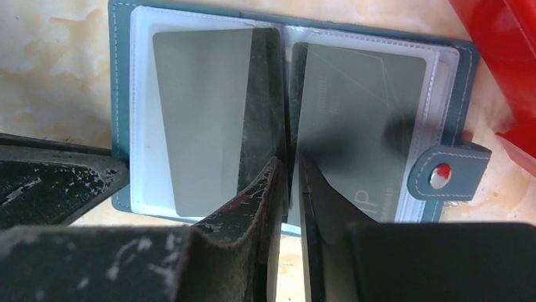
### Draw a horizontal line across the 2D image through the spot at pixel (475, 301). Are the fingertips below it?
No.

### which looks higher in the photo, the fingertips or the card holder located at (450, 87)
The card holder located at (450, 87).

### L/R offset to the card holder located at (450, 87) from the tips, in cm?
6.3 centimeters to the right.

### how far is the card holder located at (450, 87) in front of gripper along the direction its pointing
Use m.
0.014 meters.

